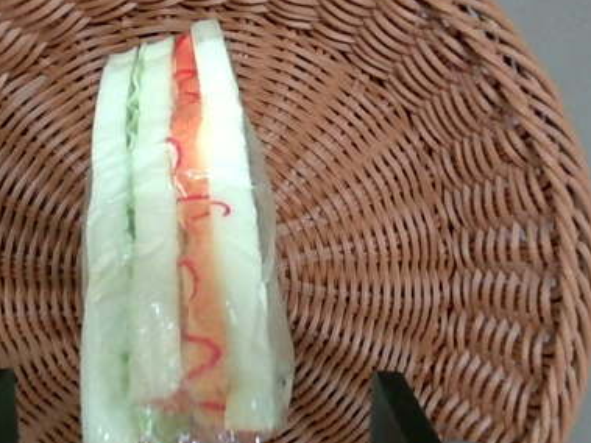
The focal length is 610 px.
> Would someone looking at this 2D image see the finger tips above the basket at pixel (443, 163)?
No.
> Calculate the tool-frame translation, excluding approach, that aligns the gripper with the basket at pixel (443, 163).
Right by 9.6 centimeters, then up by 4.7 centimeters.
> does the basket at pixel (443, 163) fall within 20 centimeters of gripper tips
Yes.
